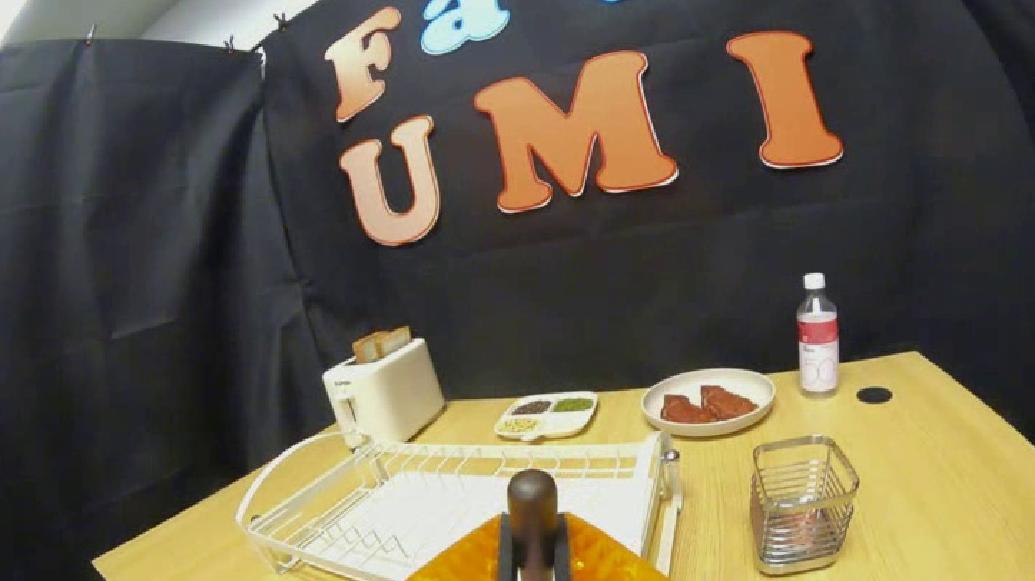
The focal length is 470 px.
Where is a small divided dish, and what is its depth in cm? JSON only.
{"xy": [547, 414], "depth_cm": 74.1}
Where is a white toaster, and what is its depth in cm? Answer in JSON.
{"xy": [384, 388], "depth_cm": 70.9}
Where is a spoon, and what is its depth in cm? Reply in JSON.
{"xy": [531, 497], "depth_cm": 11.5}
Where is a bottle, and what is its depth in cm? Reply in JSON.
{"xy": [818, 335], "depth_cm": 56.4}
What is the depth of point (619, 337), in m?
0.87
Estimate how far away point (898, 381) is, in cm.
54.0
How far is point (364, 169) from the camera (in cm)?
97.0
